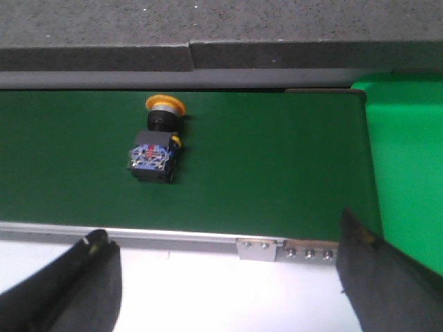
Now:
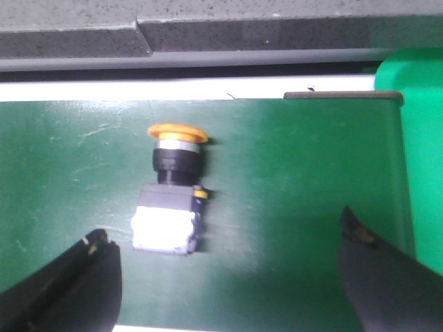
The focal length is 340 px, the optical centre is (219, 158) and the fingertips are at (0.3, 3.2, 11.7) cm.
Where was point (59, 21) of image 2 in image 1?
[138, 41]
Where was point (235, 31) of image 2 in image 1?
[253, 52]
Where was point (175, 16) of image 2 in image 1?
[215, 39]
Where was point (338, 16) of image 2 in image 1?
[321, 41]
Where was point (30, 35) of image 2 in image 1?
[116, 50]
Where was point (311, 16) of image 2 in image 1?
[303, 41]
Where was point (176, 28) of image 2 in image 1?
[214, 48]
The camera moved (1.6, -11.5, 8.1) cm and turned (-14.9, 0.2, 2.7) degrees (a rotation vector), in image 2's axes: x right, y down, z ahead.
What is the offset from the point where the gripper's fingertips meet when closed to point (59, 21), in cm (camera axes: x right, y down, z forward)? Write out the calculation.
Same point in image 1: (138, 41)
Lens distortion: small
Without the rotation = (138, 41) rotated by (14.9, -0.2, -2.7) degrees = (117, -66)
Parallax in y = -66 - 21 = -87 px
Pixels from centre = -66 - 158 = -224 px
Depth = (focal length * move down - pixels from centre * move ahead) / parallax = (340 * (-11.5) - (-224) * 8.1) / (-87) = (-3910 - (-1814.4)) / (-87) = -2095.6 / (-87) = 24.1 cm
Right of the camera: about -11.2 cm
Down from the camera: about -9.6 cm
From the fingertips = (right, down, depth) - fingertips = (-11.2, -9.6, 24.1) - (0.3, 3.2, 11.7) = (-11.5, -12.8, 12.4) cm
Would the fingertips close on that exact spot? no
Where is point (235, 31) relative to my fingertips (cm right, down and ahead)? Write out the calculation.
Same point in image 1: (253, 52)
Lens distortion: small
Without the rotation = (253, 52) rotated by (14.9, -0.2, -2.7) degrees = (248, -58)
Parallax in y = -58 - 31 = -89 px
Pixels from centre = -58 - 158 = -216 px
Depth = (focal length * move down - pixels from centre * move ahead) / parallax = (340 * (-11.5) - (-216) * 8.1) / (-89) = (-3910 - (-1749.6)) / (-89) = -2160.4 / (-89) = 24.3 cm
Right of the camera = (x - centre x) * depth / focal length = (235 - 219) * 24.3 / 340 = 1.1 cm
Down from the camera = (y - centre y) * depth / focal length = (31 - 158) * 24.3 / 340 = -9.1 cm
From the fingertips = (right, down, depth) - fingertips = (1.1, -9.1, 24.3) - (0.3, 3.2, 11.7) = (0.8, -12.3, 12.6) cm
Would the fingertips close on that exact spot? no
